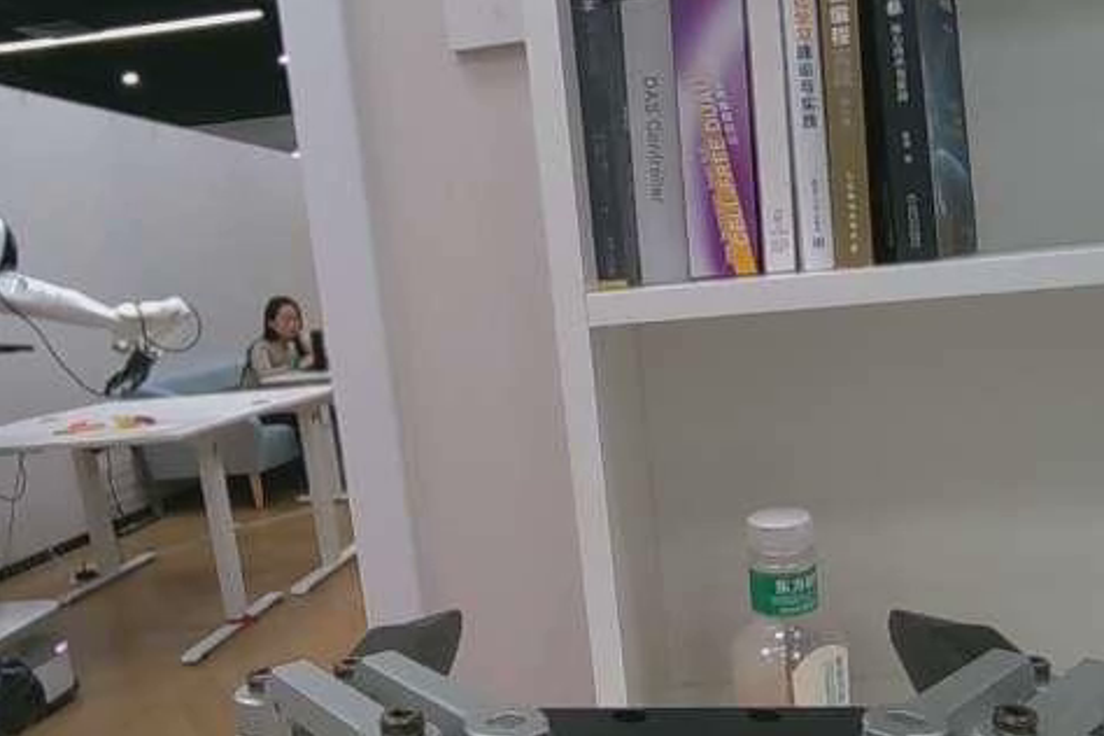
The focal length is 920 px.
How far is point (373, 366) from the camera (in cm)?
76.3
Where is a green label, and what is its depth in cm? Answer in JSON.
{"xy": [779, 592], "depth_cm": 53.3}
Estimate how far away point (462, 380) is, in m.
0.759
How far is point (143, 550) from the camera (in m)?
4.251
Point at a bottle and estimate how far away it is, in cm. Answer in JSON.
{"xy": [790, 655], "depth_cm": 53.2}
